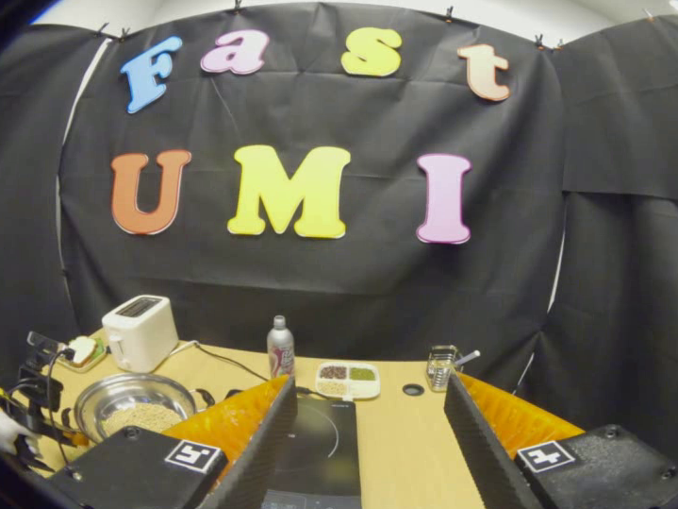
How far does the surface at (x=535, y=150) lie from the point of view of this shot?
about 80 centimeters
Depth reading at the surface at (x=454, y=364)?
about 63 centimeters
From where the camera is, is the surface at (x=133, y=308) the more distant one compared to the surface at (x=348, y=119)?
no
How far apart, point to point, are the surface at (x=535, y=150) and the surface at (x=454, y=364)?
about 79 centimeters
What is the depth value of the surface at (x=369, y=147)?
about 87 centimeters
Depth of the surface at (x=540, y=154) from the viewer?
about 80 centimeters
